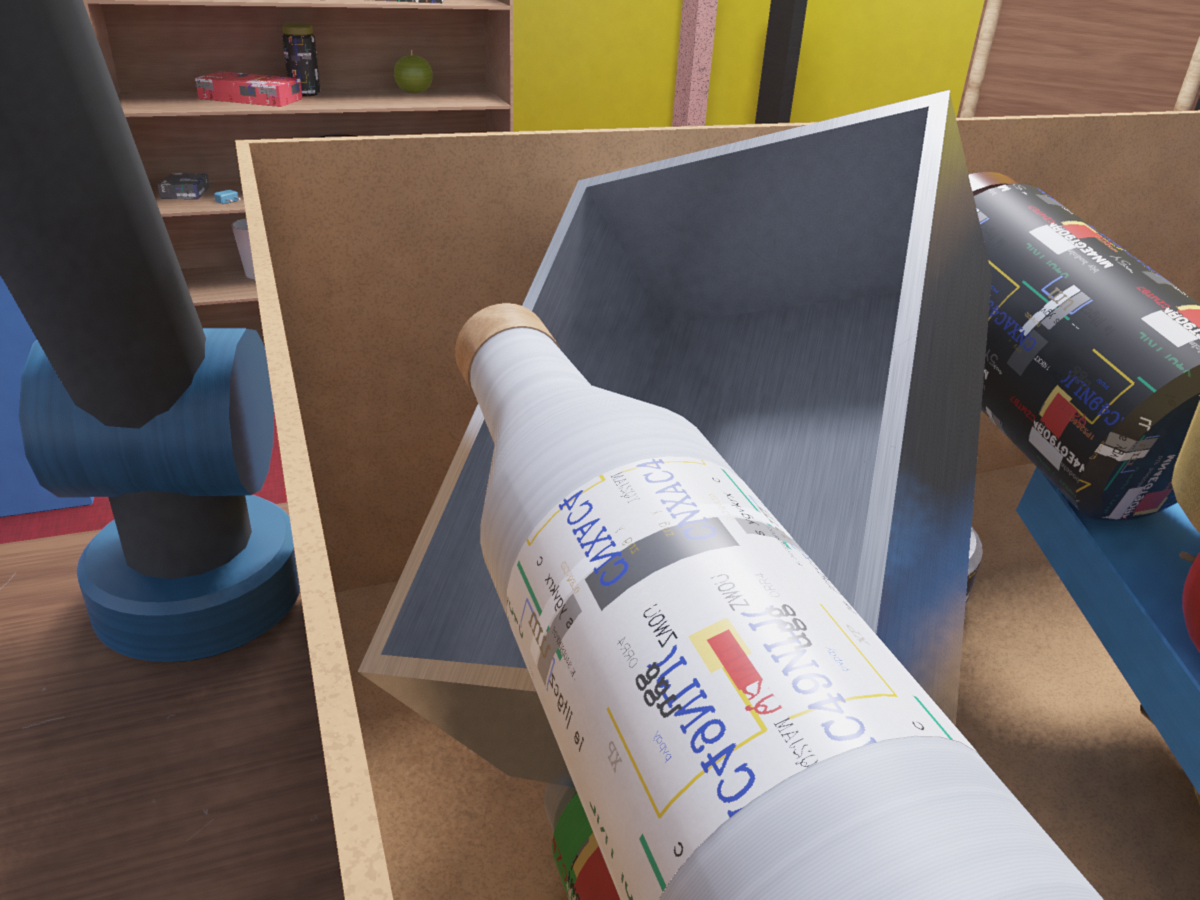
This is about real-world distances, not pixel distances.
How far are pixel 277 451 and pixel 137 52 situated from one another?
0.82 m

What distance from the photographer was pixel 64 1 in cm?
25.6

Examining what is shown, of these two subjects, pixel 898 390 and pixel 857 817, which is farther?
pixel 898 390

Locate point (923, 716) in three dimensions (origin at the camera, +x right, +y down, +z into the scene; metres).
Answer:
(0.047, 0.039, 0.134)

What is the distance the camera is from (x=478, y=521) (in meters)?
0.29

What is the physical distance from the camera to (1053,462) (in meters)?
0.34

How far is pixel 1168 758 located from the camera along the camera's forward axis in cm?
39.0

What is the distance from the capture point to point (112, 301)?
317mm

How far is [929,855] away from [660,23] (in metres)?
3.56

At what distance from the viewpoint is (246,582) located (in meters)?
0.41

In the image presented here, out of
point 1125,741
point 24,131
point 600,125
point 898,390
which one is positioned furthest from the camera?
point 600,125

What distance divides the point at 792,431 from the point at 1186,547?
6.43 inches

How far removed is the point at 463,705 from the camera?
249mm

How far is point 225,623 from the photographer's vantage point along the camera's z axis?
1.342ft

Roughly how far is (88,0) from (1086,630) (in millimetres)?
1752

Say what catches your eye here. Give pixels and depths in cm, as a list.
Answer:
- jar (1084, 354): 33.0 cm

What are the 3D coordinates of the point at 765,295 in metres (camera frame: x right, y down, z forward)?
(0.067, -0.063, 0.375)

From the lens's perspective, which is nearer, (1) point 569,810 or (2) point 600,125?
(1) point 569,810
